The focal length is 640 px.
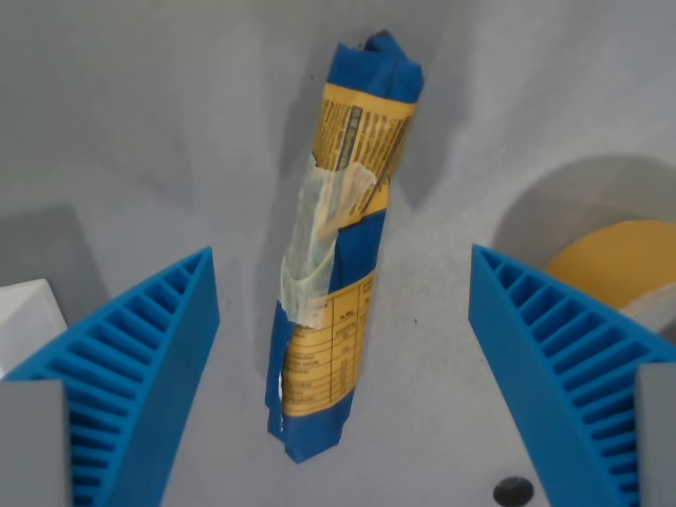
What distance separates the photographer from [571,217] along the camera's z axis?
238 mm

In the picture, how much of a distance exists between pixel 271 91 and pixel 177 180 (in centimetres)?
4.7

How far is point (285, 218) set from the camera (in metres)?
0.239

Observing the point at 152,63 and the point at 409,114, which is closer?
the point at 409,114

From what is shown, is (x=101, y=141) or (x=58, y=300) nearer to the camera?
(x=101, y=141)

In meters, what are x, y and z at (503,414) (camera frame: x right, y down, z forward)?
(0.069, 0.062, 0.272)

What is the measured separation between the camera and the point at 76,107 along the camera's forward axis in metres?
0.224

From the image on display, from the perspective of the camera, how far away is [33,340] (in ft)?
0.764

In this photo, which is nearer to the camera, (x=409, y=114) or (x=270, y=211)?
(x=409, y=114)

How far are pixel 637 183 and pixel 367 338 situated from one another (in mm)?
116

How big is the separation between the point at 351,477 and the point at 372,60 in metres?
0.182

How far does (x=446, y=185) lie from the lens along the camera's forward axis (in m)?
0.234

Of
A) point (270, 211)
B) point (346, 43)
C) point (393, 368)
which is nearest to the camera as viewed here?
point (346, 43)

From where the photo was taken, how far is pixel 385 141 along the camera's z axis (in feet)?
0.636

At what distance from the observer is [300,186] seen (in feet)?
0.769

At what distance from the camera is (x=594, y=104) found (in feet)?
0.731

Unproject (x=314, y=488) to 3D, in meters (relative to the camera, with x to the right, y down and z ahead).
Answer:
(-0.011, 0.099, 0.288)

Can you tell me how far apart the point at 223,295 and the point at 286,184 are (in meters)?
0.052

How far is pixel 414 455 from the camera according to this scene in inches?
11.05

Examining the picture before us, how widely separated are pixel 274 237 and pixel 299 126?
0.140 ft

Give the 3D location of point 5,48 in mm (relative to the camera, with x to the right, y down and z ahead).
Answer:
(-112, -74, 217)

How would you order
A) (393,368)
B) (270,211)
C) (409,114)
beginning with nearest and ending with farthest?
1. (409,114)
2. (270,211)
3. (393,368)

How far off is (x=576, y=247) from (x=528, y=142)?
0.044 meters
